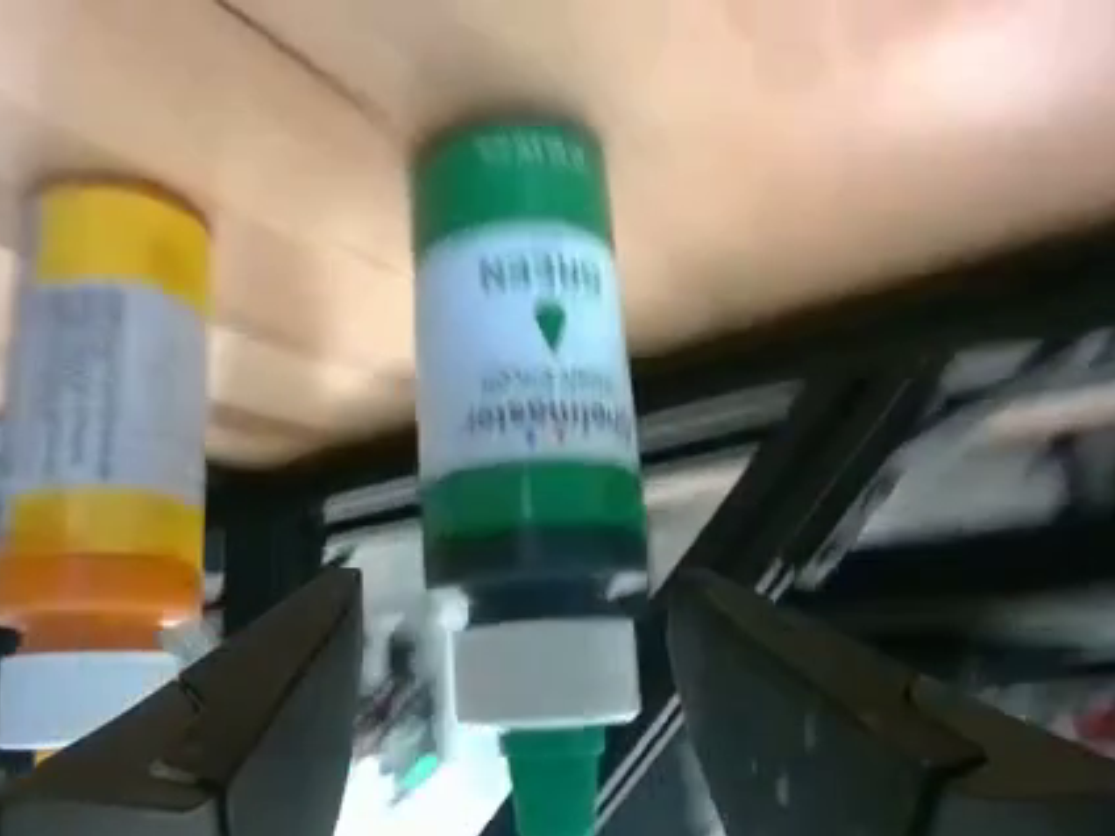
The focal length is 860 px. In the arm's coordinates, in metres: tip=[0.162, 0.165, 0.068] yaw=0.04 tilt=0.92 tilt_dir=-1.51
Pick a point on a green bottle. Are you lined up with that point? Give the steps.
Green bottle: at (521, 450)
Where the gripper would land if lowered straight down: (509, 86)
Gap right in the picture: about 0.001 m
Gap up in the picture: about -0.009 m
Picture right, in the arm's axes = (cos(yaw), sin(yaw)) = (cos(0.04), sin(0.04)) = (0.999, 0.040)
Picture up, in the arm's axes = (-sin(yaw), cos(yaw)) = (-0.040, 0.999)
Move = gap right * picture right + gap up * picture up = 0.001 * (0.999, 0.040) + (-0.009) * (-0.040, 0.999) = (0.001, -0.009) m
Target = tip + move = (0.162, 0.165) + (0.001, -0.009) = (0.163, 0.156) m
Distance to move = sqrt(0.001^2 + (-0.009)^2) = 0.009 m
Lined up (within 0.02 m)? 0.009 < 0.02, so yes
